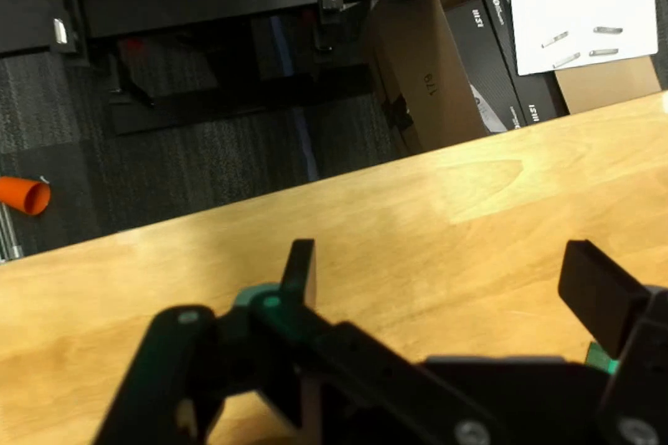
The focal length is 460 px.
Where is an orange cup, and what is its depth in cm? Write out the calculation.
Location: (23, 193)
Edge pixels: (15, 208), (27, 179)
Size in pixels = √((27 − 15)² + (208 − 179)²) = 31 px
True size ≈ 7.0 cm
Distance = focal length × true size ÷ size in pixels = 460 × 7.0 ÷ 31 = 103.9 cm
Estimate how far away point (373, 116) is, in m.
1.184
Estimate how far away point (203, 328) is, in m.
0.102
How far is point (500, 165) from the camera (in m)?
0.438
